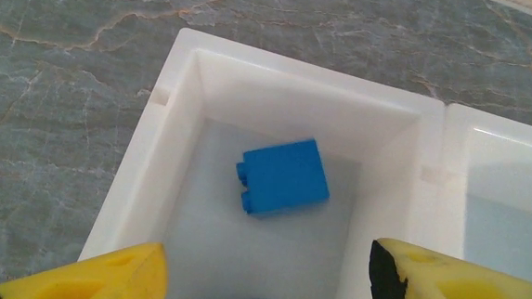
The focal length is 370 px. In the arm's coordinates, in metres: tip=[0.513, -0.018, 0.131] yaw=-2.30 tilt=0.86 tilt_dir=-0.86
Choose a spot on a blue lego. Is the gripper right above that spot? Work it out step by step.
Blue lego: at (282, 176)
Spot straight below the gripper: (239, 269)
Error right in the picture ≈ 0.019 m
Error up in the picture ≈ 0.043 m
Picture right, in the arm's axes = (cos(yaw), sin(yaw)) = (cos(-2.30), sin(-2.30)) = (-0.666, -0.746)
Picture up, in the arm's axes = (-sin(yaw), cos(yaw)) = (0.746, -0.666)
Move = error right × picture right + error up × picture up = 0.019 × (-0.666, -0.746) + 0.043 × (0.746, -0.666) = (0.019, -0.043) m
Target = tip + move = (0.513, -0.018) + (0.019, -0.043) = (0.532, -0.061) m
Length of the move = √(0.019² + (-0.043)²) = 0.047 m
Lined up (within 0.02 m)? 0.047 ≥ 0.02, so no
